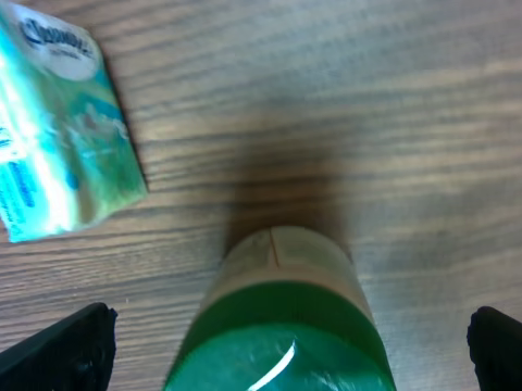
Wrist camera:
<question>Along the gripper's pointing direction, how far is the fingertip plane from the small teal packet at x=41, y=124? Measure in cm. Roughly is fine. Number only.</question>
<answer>4</answer>
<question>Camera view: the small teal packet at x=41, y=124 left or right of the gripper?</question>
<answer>left</answer>
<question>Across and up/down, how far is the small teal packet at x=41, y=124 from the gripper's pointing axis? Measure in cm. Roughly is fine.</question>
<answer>left 8, up 5</answer>
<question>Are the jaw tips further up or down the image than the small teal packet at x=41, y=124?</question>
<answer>down</answer>
